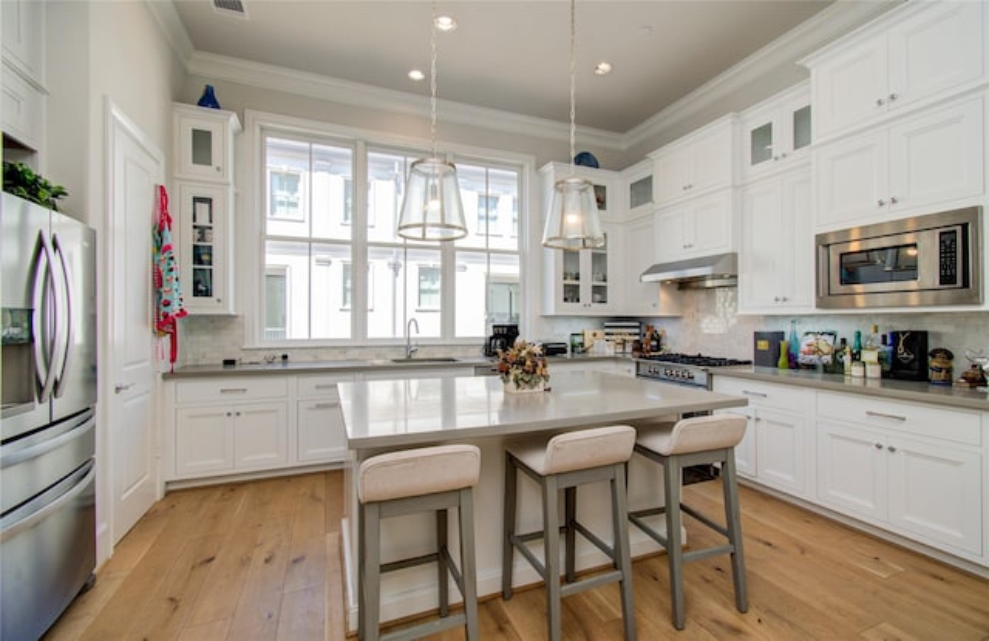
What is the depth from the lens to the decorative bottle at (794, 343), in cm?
344.1
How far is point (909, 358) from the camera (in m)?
2.703
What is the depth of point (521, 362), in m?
2.273
